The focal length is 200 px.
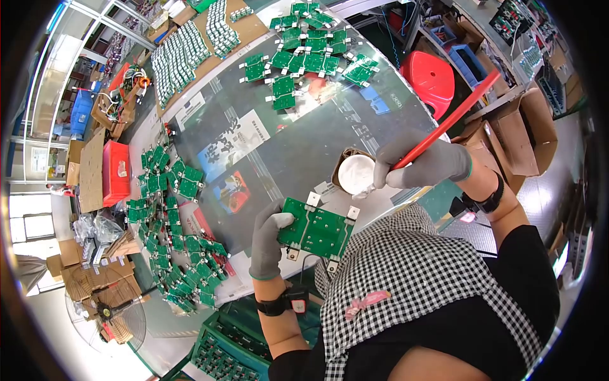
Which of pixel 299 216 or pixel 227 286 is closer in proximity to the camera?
pixel 299 216

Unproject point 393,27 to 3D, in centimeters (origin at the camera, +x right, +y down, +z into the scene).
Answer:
(76.2, -128.9, 110.2)

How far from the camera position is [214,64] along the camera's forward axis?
629mm

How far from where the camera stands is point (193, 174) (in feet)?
2.055

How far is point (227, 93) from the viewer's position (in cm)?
62.6

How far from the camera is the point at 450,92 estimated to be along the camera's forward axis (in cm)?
73.6

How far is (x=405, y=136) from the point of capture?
0.193 m

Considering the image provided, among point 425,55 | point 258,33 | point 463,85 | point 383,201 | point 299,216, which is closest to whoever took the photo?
point 299,216

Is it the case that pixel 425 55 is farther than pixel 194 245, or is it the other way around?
pixel 425 55

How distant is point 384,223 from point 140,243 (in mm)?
1109

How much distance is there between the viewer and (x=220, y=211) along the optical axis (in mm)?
631

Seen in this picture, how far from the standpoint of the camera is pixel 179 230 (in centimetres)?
65.4

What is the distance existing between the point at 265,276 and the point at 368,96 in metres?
0.550

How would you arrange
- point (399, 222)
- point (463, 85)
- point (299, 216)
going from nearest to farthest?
point (299, 216) < point (399, 222) < point (463, 85)

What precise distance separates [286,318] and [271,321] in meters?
0.030

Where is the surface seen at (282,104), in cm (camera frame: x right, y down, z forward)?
(-5.6, -23.7, 55.8)

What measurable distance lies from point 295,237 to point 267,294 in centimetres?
12.1

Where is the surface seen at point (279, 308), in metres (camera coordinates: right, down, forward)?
(-0.039, 0.226, 0.299)

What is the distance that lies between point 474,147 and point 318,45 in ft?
3.311

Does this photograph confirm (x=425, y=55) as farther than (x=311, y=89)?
Yes

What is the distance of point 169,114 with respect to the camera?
0.676 metres

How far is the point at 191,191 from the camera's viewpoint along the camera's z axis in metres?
0.633

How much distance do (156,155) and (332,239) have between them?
2.616ft
